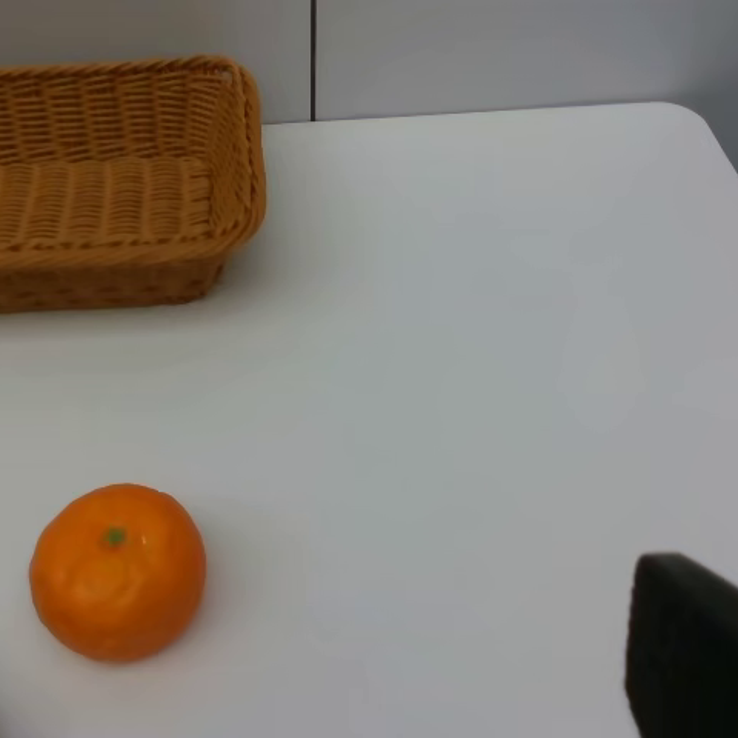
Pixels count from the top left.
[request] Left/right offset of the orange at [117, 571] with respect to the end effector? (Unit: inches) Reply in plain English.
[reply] 2.1 in left, approximately.
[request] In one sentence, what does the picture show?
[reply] A round orange fruit sits on a white table in front of a brown woven basket that is partly out of view, with a dark shape at the lower right edge.
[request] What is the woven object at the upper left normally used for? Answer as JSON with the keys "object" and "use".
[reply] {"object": "basket", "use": "holding or carrying items such as fruit or bread"}
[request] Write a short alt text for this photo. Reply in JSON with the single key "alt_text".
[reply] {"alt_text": "An orange fruit and a brown woven basket on a white tabletop"}
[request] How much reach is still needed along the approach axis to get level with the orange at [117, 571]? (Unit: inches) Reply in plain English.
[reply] Approx. 8.4 in.
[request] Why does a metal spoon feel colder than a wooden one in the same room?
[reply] Metal conducts heat away from your hand faster than wood does.
